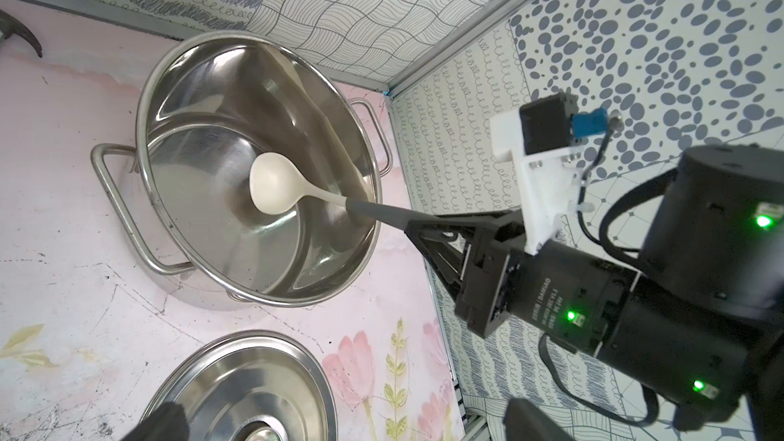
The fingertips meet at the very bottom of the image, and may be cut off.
how far is the shiny steel stockpot at <204, 295> off the gripper centerline, left or right? Use a full sentence.
=> The left-right offset of the shiny steel stockpot at <204, 295> with respect to the end effector is 6.8 in to the left.
How far ahead of your fingertips is the shiny steel stockpot at <204, 295>, counting only the way the gripper faces? Use a full sentence.
=> Looking down the gripper's axis, the fingertips are behind the shiny steel stockpot at <204, 295> by 10.6 in.
